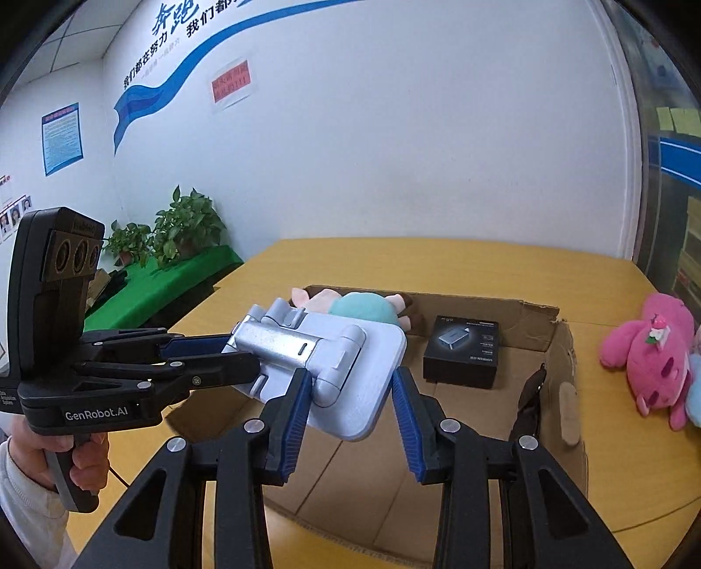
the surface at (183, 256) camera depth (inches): 43.6
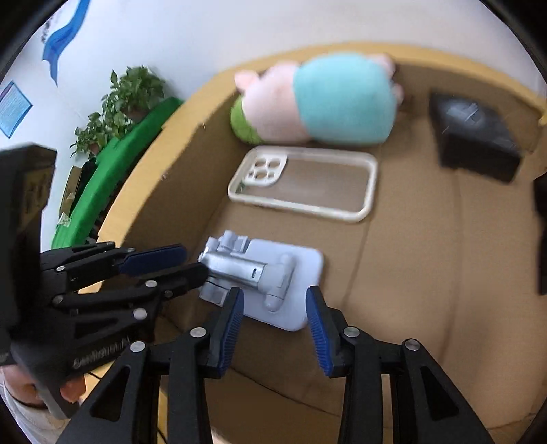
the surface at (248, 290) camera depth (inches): 6.1
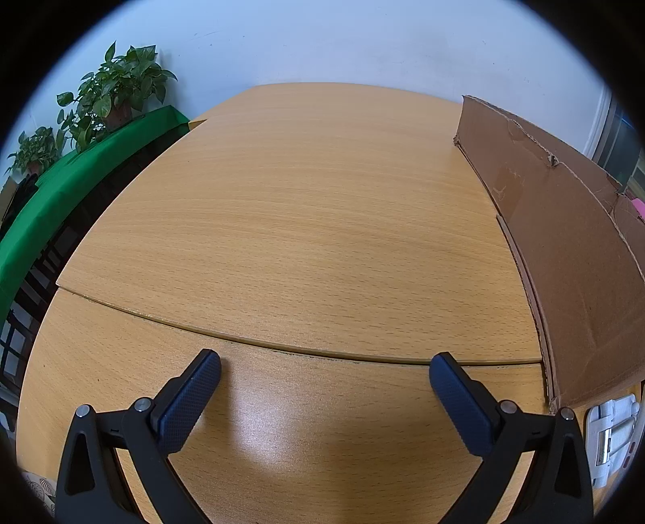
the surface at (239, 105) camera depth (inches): 15.5
